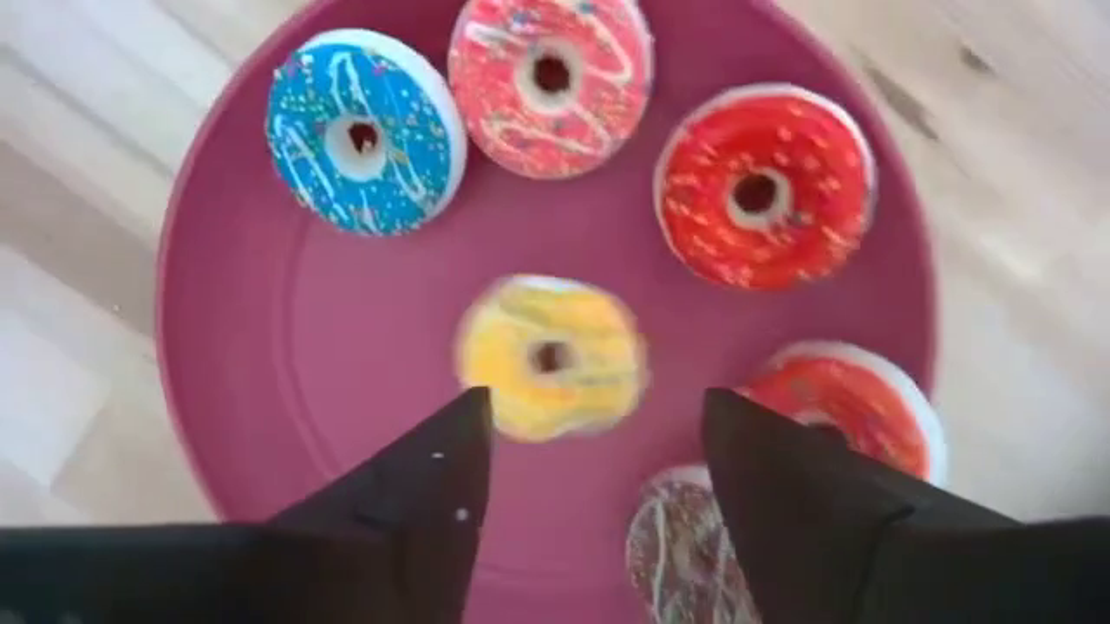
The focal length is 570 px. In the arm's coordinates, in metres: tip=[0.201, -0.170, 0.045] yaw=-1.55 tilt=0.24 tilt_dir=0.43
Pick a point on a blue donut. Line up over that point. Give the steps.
Blue donut: pixel (365, 123)
Where the gripper would land: (606, 373)
Error right in the picture ≈ -0.057 m
Error up in the picture ≈ 0.059 m
Picture right, in the arm's axes = (cos(yaw), sin(yaw)) = (cos(-1.55), sin(-1.55)) = (0.021, -1.000)
Picture up, in the arm's axes = (-sin(yaw), cos(yaw)) = (1.000, 0.021)
Move = error right * picture right + error up * picture up = -0.057 * (0.021, -1.000) + 0.059 * (1.000, 0.021) = (0.058, 0.058) m
New position = tip + move = (0.201, -0.170) + (0.058, 0.058) = (0.259, -0.112) m
Distance to move = sqrt(0.058^2 + 0.058^2) = 0.082 m
Lined up to begin with (within 0.02 m)? 0.082 >= 0.02, so no
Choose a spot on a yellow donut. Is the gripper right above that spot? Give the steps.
Yellow donut: pixel (548, 338)
Where the gripper would land: (606, 373)
Error right in the picture ≈ -0.015 m
Error up in the picture ≈ 0.008 m
Picture right, in the arm's axes = (cos(yaw), sin(yaw)) = (cos(-1.55), sin(-1.55)) = (0.021, -1.000)
Picture up, in the arm's axes = (-sin(yaw), cos(yaw)) = (1.000, 0.021)
Move = error right * picture right + error up * picture up = -0.015 * (0.021, -1.000) + 0.008 * (1.000, 0.021) = (0.008, 0.015) m
New position = tip + move = (0.201, -0.170) + (0.008, 0.015) = (0.209, -0.155) m
Distance to move = sqrt(0.008^2 + 0.015^2) = 0.017 m
Lined up (within 0.02 m)? 0.017 < 0.02, so yes
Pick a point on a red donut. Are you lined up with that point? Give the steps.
Red donut: pixel (765, 170)
Where the gripper would land: (606, 373)
Error right in the picture ≈ 0.035 m
Error up in the picture ≈ 0.048 m
Picture right, in the arm's axes = (cos(yaw), sin(yaw)) = (cos(-1.55), sin(-1.55)) = (0.021, -1.000)
Picture up, in the arm's axes = (-sin(yaw), cos(yaw)) = (1.000, 0.021)
Move = error right * picture right + error up * picture up = 0.035 * (0.021, -1.000) + 0.048 * (1.000, 0.021) = (0.049, -0.034) m
New position = tip + move = (0.201, -0.170) + (0.049, -0.034) = (0.250, -0.204) m
Distance to move = sqrt(0.049^2 + (-0.034)^2) = 0.060 m
Lined up (within 0.02 m)? 0.060 >= 0.02, so no
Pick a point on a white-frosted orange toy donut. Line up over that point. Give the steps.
White-frosted orange toy donut: pixel (548, 59)
Where the gripper would land: (606, 373)
Error right in the picture ≈ -0.014 m
Error up in the picture ≈ 0.073 m
Picture right, in the arm's axes = (cos(yaw), sin(yaw)) = (cos(-1.55), sin(-1.55)) = (0.021, -1.000)
Picture up, in the arm's axes = (-sin(yaw), cos(yaw)) = (1.000, 0.021)
Move = error right * picture right + error up * picture up = -0.014 * (0.021, -1.000) + 0.073 * (1.000, 0.021) = (0.073, 0.016) m
New position = tip + move = (0.201, -0.170) + (0.073, 0.016) = (0.274, -0.154) m
Distance to move = sqrt(0.073^2 + 0.016^2) = 0.075 m
Lined up to begin with (within 0.02 m)? 0.075 >= 0.02, so no
